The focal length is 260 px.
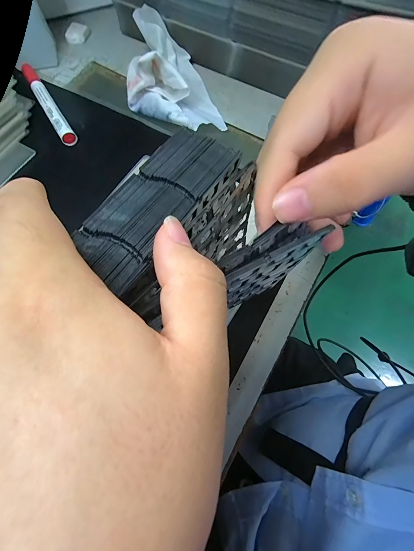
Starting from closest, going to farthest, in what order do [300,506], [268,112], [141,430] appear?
[141,430] → [300,506] → [268,112]

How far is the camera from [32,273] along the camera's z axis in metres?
0.072

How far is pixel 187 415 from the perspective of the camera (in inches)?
2.60

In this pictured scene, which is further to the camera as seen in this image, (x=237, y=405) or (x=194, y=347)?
(x=237, y=405)

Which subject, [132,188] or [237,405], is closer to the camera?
[132,188]

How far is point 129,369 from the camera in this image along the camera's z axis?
2.56 inches

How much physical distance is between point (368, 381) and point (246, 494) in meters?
0.266

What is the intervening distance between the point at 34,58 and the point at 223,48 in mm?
244

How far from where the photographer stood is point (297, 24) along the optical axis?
25.3 cm

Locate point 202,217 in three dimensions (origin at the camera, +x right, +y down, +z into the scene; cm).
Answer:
(-0.2, -2.7, 12.3)

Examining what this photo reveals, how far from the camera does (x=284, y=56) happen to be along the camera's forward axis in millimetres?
281

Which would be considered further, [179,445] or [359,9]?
[359,9]

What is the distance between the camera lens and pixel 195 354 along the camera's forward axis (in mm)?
73

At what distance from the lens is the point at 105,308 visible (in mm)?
72

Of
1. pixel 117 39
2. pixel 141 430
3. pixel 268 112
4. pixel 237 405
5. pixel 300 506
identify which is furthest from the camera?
pixel 117 39

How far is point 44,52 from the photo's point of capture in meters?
0.340

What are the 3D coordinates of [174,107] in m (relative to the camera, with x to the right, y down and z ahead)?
(-0.037, -0.196, 0.305)

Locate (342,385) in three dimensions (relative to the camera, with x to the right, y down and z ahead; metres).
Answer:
(0.207, 0.168, 0.396)

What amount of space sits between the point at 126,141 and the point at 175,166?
227 mm

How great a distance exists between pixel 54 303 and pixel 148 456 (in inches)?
1.72

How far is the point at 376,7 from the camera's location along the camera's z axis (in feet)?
0.738

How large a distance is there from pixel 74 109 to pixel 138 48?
0.135 metres

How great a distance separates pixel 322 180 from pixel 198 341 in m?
0.074
